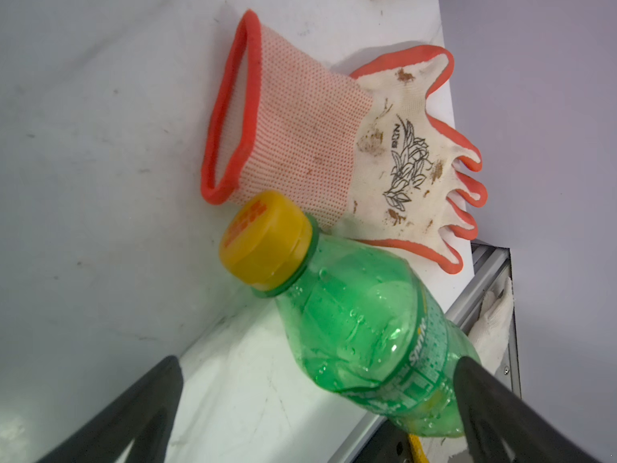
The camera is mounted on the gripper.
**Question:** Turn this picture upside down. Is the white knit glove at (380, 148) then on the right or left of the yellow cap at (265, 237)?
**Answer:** left

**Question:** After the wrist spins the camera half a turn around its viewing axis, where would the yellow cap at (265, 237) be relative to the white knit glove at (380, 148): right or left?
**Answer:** right

